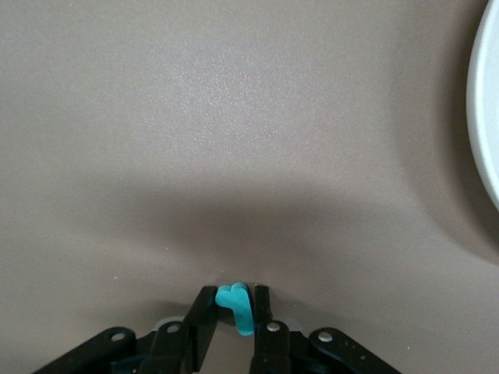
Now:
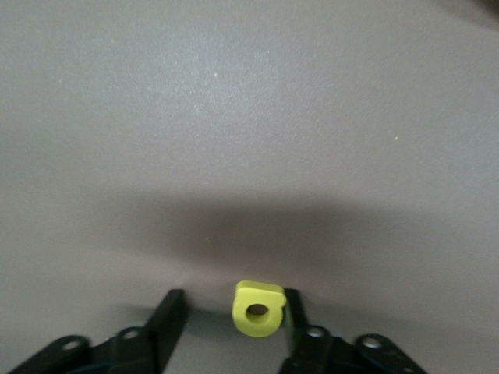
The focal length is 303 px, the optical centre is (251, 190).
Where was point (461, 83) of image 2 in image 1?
[470, 307]
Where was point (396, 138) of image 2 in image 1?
[408, 348]
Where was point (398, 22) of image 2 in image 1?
[421, 253]
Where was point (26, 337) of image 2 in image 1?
out of view
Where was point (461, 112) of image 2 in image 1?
[467, 331]
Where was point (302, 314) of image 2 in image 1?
on the gripper
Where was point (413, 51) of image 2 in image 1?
[431, 278]
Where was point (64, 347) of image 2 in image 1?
on the gripper
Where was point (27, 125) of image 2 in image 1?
[80, 312]
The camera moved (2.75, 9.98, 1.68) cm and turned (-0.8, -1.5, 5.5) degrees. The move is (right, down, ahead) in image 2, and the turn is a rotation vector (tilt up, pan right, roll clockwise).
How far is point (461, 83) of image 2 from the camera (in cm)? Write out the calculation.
Same point in image 1: (470, 307)
Lens distortion: small
Corrected for the turn = (470, 307) rotated by (0.8, 1.5, -5.5) degrees = (491, 282)
Disparity in y = 282 - 83 = 199 px
Pixels from centre = 282 - 190 = 92 px
Depth = (focal length * move down - pixels from centre * move ahead) / disparity = (303 * 9.98 - 92 * 1.68) / 199 = (3023.94 - 154.56) / 199 = 2869.38 / 199 = 14.4 cm
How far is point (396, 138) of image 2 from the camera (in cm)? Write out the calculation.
Same point in image 1: (408, 348)
Lens distortion: small
Corrected for the turn = (408, 348) rotated by (0.8, 1.5, -5.5) degrees = (432, 329)
Disparity in y = 329 - 138 = 191 px
Pixels from centre = 329 - 190 = 139 px
Depth = (focal length * move down - pixels from centre * move ahead) / disparity = (303 * 9.98 - 139 * 1.68) / 191 = (3023.94 - 233.52) / 191 = 2790.42 / 191 = 14.6 cm
